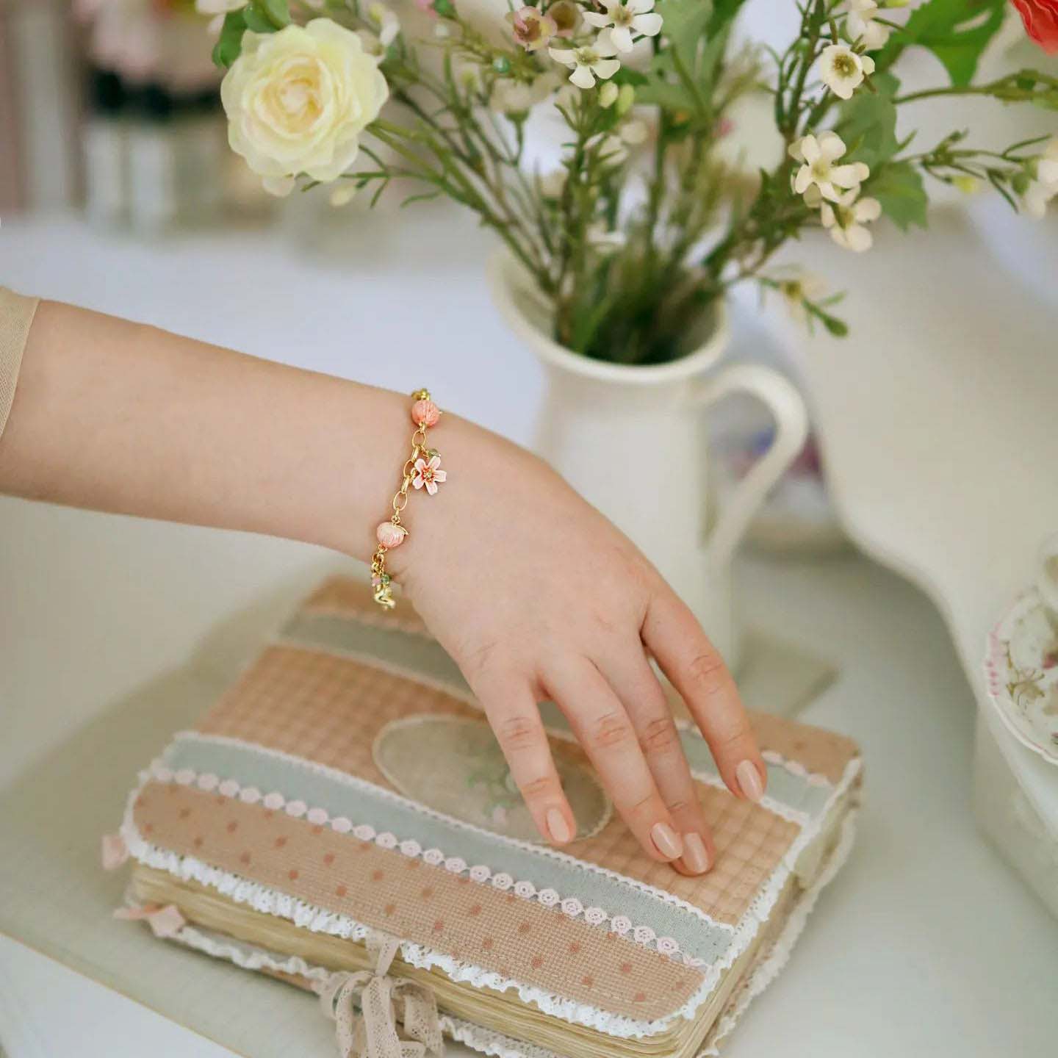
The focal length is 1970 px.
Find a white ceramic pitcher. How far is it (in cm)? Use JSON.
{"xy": [654, 447], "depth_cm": 62.9}
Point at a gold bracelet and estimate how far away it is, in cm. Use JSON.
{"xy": [410, 478], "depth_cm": 55.7}
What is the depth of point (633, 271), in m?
0.628
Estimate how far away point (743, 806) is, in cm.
57.1
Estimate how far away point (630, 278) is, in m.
0.629
